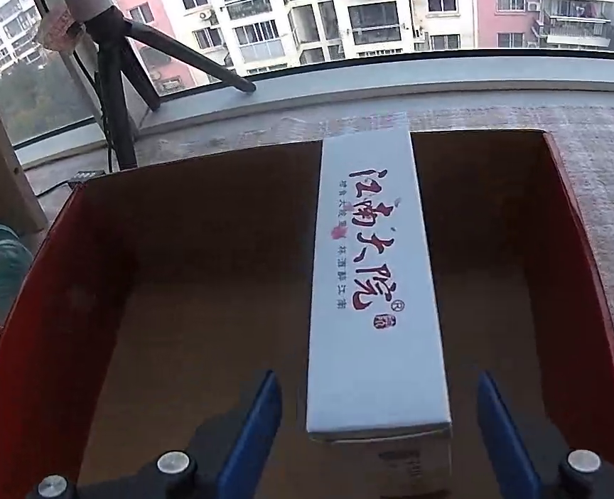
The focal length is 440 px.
Out of the surface at [348, 20] and the box near [20, 359], which one is the farther away? Answer: The surface at [348, 20] sits farther back.
Which is closer: the surface at [384, 200], the surface at [485, 465]? Answer: The nearer one is the surface at [384, 200].
What depth does the camera see the white carton near [376, 301] at? Answer: I'd say 12.1 cm.
Give the depth of the surface at [356, 251] relative to the camera. Answer: About 13.3 cm.
Tell me the distance from the viewpoint to the surface at [529, 6]. Answer: Looks like 33.1 cm.
